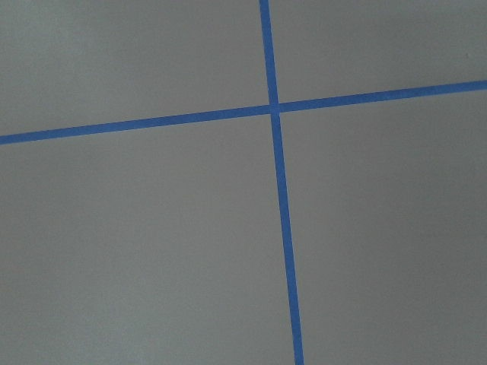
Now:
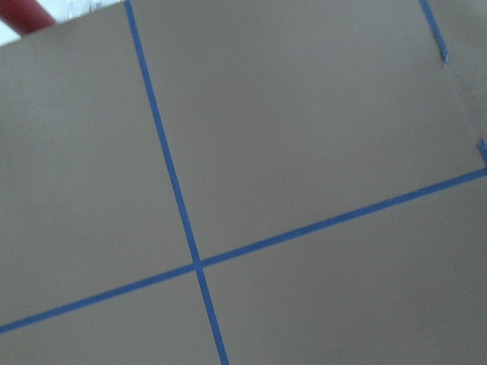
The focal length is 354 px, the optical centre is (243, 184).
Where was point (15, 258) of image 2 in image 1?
[52, 56]
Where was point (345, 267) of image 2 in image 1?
[452, 145]
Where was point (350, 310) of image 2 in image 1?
[443, 195]
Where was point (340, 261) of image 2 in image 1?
[447, 137]
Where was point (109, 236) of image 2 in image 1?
[171, 52]
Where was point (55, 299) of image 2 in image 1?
[95, 114]
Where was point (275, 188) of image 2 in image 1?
[390, 33]
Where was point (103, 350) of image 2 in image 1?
[144, 183]
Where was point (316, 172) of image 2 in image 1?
[448, 22]
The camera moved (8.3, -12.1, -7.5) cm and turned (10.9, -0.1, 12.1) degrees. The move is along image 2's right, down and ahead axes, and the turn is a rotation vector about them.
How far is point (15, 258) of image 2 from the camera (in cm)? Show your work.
Match in image 1: (52, 56)
Lens distortion: small
Corrected for the turn = (52, 56) rotated by (-10.9, 0.1, -12.1) degrees = (45, 168)
Shift in y = 168 - 258 = -90 px
Pixels from centre = 168 - 184 = -16 px
Depth = (focal length · move down - pixels from centre · move ahead) / shift = (354 · (-12.1) - (-16) · (-7.5)) / (-90) = (-4283.4 - 120) / (-90) = -4403.4 / (-90) = 48.9 cm
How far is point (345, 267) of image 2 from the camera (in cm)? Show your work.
Match in image 1: (452, 145)
Lens distortion: small
Corrected for the turn = (452, 145) rotated by (-10.9, 0.1, -12.1) degrees = (444, 170)
Shift in x = 444 - 345 = 99 px
Pixels from centre = 444 - 243 = 201 px
Depth = (focal length · move right - pixels from centre · move ahead) / shift = (354 · 8.3 - 201 · (-7.5)) / 99 = (2938.2 - (-1507.5)) / 99 = 4445.7 / 99 = 44.9 cm
